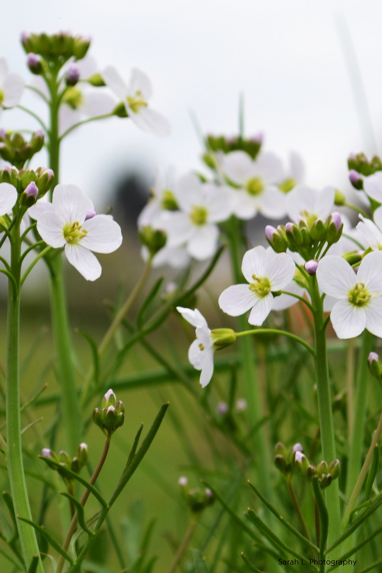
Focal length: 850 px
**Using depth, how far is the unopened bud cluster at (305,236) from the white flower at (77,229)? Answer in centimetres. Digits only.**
4.8

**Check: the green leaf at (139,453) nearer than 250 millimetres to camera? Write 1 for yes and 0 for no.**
1

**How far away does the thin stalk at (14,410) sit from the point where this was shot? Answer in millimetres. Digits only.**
169

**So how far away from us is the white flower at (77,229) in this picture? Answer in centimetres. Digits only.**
17.8

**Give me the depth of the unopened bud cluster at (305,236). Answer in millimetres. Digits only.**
180

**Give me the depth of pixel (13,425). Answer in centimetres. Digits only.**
16.8

